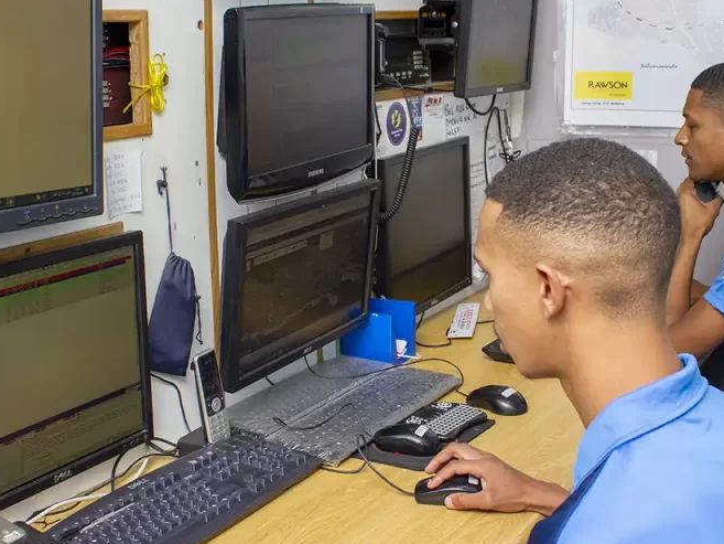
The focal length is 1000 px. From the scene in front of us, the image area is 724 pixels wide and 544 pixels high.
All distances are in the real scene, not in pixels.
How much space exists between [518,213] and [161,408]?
3.24 ft

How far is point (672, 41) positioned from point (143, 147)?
173 cm

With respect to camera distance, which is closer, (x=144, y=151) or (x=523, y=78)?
(x=144, y=151)

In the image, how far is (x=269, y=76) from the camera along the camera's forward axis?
1855 mm

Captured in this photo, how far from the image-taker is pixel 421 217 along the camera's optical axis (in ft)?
8.19

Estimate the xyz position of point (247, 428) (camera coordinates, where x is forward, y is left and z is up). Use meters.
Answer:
(1.98, 0.23, -0.31)

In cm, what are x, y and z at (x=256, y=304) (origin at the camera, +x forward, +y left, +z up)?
(195, 21, -6)

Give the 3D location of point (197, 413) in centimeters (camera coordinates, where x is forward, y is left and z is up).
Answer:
(203, 33, -29)

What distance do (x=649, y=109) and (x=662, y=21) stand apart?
25 cm

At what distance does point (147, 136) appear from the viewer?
5.92 feet

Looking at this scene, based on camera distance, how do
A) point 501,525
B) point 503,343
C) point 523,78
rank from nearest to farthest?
point 503,343, point 501,525, point 523,78

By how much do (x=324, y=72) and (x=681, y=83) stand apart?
1317mm

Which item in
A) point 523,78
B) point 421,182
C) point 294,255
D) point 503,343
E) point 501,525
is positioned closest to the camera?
point 503,343

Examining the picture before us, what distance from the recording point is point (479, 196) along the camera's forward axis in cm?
300

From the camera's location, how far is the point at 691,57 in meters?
2.85

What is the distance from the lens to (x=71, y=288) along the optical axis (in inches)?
64.3

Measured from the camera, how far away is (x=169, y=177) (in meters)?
1.87

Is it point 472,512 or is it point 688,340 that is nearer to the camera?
point 472,512

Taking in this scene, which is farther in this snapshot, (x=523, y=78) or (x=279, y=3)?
(x=523, y=78)

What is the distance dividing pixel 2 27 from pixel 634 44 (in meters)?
2.04

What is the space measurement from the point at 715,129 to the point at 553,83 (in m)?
0.82

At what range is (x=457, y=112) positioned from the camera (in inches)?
113

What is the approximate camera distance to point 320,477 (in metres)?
1.84
